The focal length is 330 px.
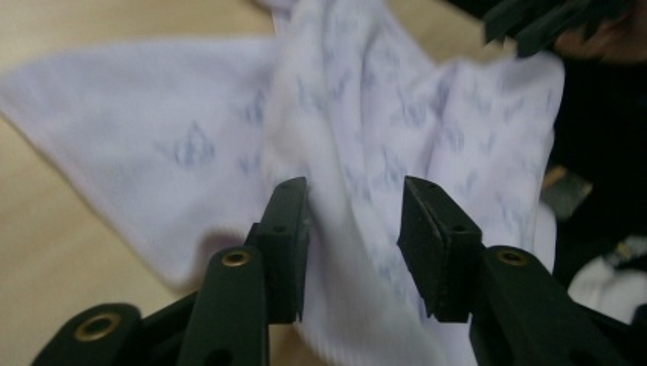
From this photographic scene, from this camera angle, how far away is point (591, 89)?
386 millimetres

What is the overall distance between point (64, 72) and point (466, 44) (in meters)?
0.397

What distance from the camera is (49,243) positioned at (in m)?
0.135

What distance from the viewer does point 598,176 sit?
402 mm

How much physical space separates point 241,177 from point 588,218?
1.462 feet

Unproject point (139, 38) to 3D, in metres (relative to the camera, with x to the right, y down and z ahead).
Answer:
(-0.127, -0.100, 0.227)

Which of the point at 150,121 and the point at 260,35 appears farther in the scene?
the point at 260,35

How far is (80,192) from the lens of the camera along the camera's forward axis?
151mm

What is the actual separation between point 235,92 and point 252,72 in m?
0.020

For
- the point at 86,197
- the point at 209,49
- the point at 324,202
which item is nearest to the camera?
the point at 324,202

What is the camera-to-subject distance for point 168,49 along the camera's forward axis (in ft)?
0.680

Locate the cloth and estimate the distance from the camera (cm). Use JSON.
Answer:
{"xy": [191, 138], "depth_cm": 18.0}

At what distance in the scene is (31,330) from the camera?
117mm

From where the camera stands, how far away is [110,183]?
157 mm

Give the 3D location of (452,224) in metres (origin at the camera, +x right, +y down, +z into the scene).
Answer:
(0.028, 0.009, 0.072)

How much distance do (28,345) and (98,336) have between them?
0.097m

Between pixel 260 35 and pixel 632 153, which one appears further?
pixel 632 153

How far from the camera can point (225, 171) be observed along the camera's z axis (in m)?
0.174
